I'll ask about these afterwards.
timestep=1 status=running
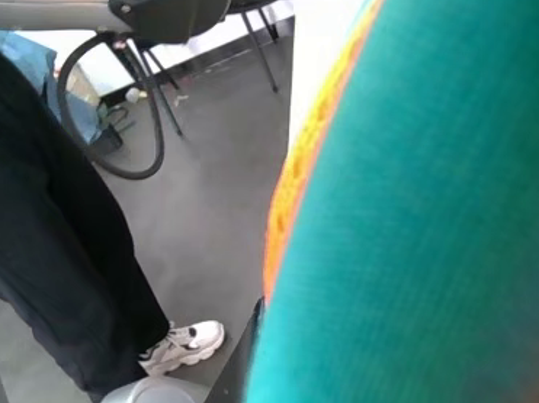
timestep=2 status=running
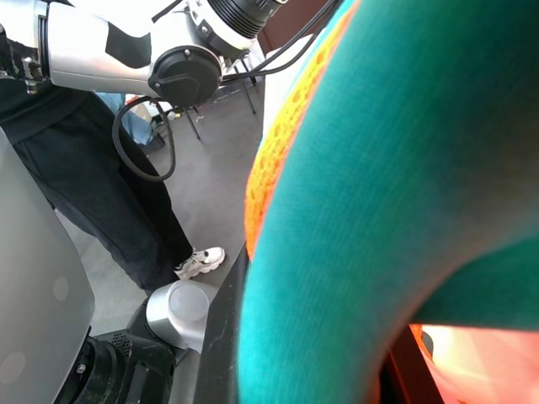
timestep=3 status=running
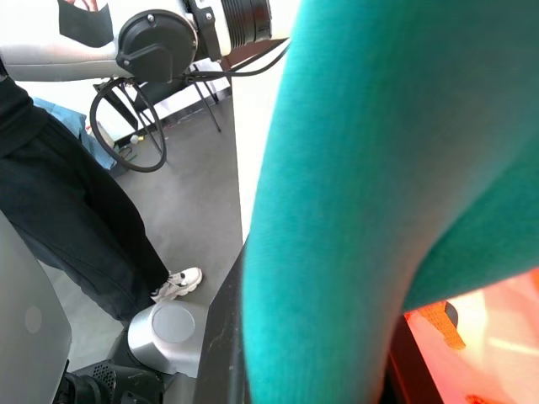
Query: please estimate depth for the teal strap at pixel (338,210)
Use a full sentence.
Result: From the lens, the teal strap at pixel (338,210) is about 2.0 inches away.
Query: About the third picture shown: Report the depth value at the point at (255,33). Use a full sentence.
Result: The estimated depth of the point at (255,33) from the camera is 11.5 inches.
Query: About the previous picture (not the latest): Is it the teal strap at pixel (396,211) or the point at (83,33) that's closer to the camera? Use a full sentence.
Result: Of the two, the teal strap at pixel (396,211) and the point at (83,33), the one nearest the camera is the teal strap at pixel (396,211).
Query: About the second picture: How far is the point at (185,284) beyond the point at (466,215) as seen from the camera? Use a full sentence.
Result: The depth offset of the point at (185,284) relative to the point at (466,215) is 14.5 inches.
